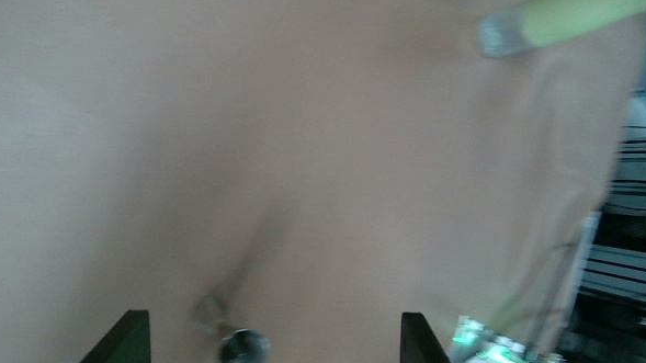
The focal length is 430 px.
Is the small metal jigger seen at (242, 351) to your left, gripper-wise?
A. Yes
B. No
A. Yes

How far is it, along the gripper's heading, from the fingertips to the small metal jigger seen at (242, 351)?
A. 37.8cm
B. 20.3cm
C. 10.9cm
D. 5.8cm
B. 20.3cm

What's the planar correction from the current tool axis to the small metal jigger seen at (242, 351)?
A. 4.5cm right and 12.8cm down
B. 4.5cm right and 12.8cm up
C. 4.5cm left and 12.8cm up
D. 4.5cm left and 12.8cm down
D. 4.5cm left and 12.8cm down

